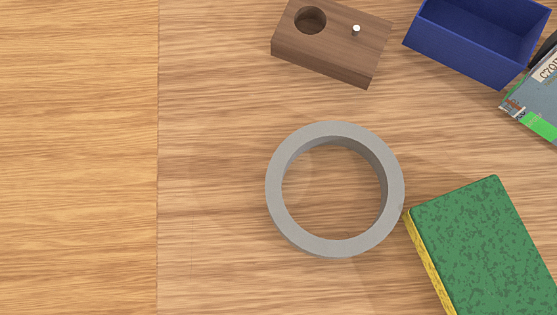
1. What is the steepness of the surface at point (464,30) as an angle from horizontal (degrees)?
0
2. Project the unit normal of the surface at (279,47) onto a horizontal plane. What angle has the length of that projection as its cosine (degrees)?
1
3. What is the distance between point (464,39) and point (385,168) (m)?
0.112
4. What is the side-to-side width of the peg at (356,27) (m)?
0.005
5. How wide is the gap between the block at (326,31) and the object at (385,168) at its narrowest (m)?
0.039
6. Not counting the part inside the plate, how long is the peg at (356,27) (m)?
0.008
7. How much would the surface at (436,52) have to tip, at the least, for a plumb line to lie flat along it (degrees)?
0
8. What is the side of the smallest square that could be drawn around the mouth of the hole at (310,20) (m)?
0.026
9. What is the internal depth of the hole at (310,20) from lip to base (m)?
0.019
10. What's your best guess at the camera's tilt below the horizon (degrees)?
75
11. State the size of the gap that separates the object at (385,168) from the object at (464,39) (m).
0.090
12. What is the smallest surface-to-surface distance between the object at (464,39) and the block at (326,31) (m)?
0.013
